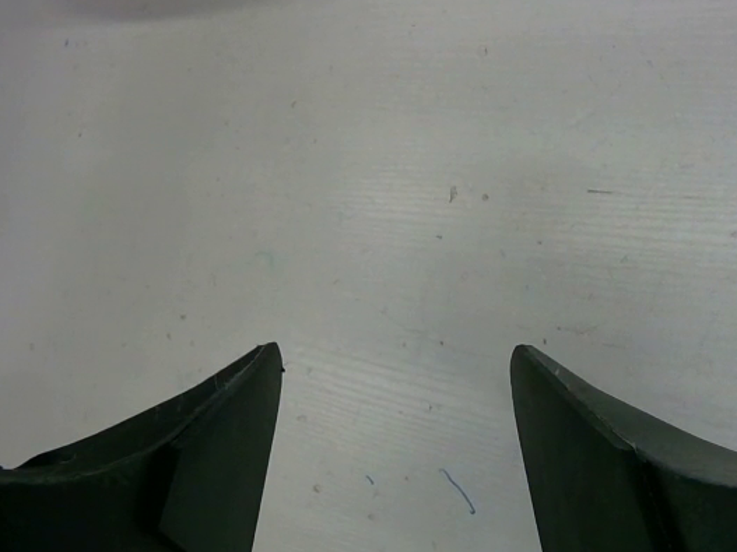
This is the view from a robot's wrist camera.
Checking: how far is the point at x=599, y=42 from my camera right now? No need to be exact.
Answer:
22 centimetres.
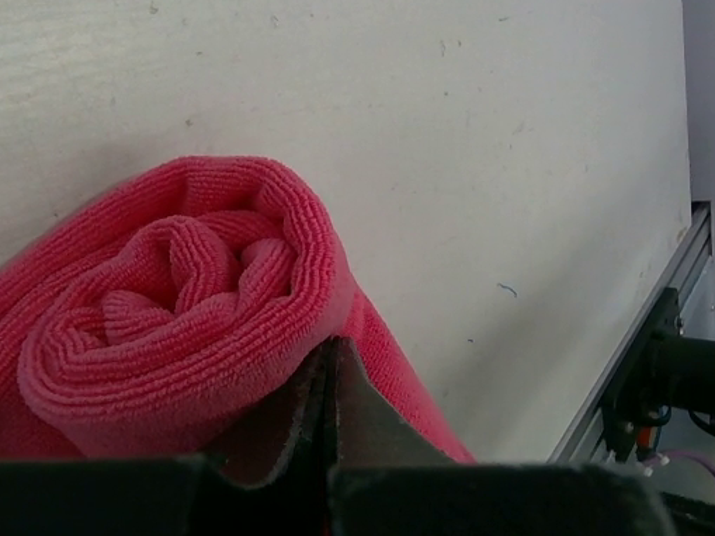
Checking: how far is the point at x=264, y=344 from my camera right now? No need to be exact.
Answer:
11 centimetres.
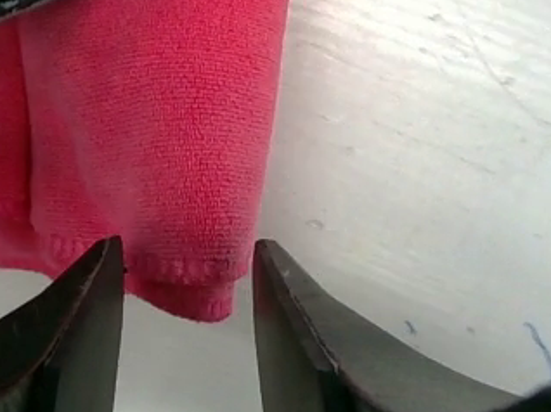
Checking: how far is the point at x=220, y=165 from my camera right now? No need to be exact.
Answer:
16 centimetres.
